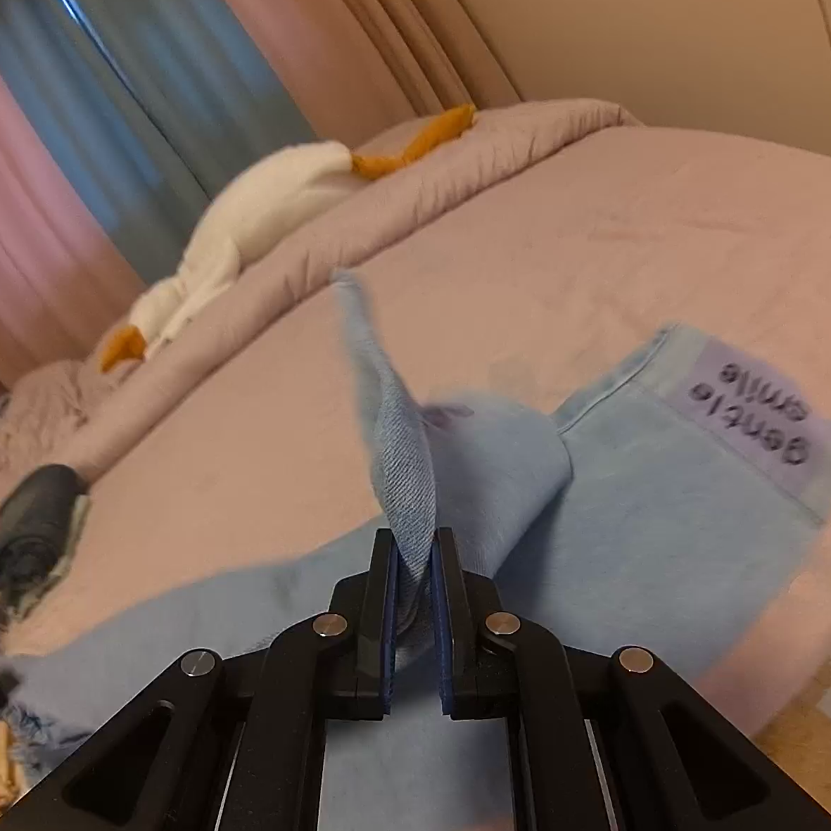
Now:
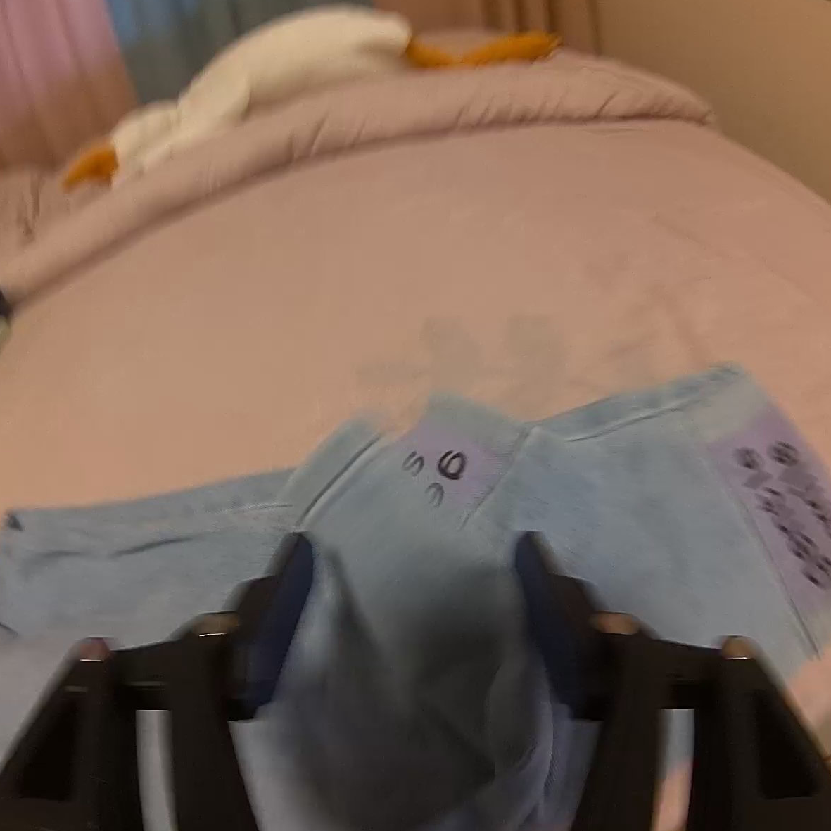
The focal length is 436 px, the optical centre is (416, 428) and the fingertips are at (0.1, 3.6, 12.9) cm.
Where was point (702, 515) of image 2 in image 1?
[668, 447]
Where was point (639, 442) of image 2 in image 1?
[605, 419]
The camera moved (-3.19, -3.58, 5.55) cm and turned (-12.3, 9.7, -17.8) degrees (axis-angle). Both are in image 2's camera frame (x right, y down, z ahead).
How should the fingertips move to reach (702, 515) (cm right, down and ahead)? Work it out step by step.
In image 1: (668, 447)
Lens distortion: too large to triangulate
Estimated depth ≈ 15.6 cm
Right of the camera ≈ 12.4 cm
Down from the camera ≈ 3.7 cm
Offset = (right, down, depth) - fingertips = (12.4, 3.7, 15.6) - (0.1, 3.6, 12.9) = (12.3, 0.1, 2.7) cm
Would the fingertips close on that exact spot? no
